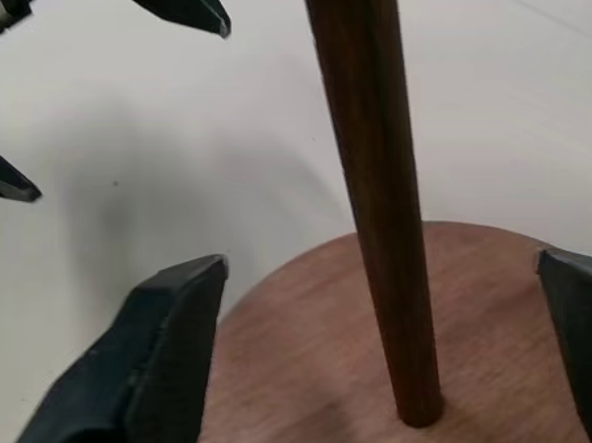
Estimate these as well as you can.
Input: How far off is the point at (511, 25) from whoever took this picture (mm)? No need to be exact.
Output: Close to 293 millimeters.
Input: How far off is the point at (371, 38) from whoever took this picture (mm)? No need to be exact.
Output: Close to 68 millimeters.
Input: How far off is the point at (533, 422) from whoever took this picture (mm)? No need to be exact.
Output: Close to 118 millimeters.
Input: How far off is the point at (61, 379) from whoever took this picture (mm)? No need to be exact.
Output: Close to 63 millimeters.
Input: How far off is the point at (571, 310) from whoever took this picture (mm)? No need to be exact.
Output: Close to 84 millimeters.
